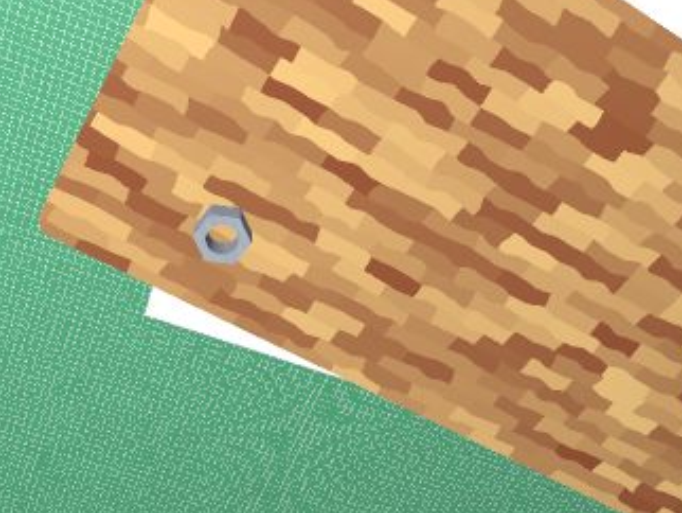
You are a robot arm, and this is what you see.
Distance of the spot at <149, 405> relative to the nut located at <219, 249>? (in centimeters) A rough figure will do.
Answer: 89 centimeters
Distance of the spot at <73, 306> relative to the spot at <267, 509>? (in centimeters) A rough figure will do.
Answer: 47 centimeters
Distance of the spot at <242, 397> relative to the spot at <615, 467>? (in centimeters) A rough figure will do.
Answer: 81 centimeters
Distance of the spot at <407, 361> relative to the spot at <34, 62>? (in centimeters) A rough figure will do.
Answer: 75 centimeters
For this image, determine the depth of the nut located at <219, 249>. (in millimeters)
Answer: 437 millimeters
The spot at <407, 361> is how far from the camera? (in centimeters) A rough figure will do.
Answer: 48 centimeters
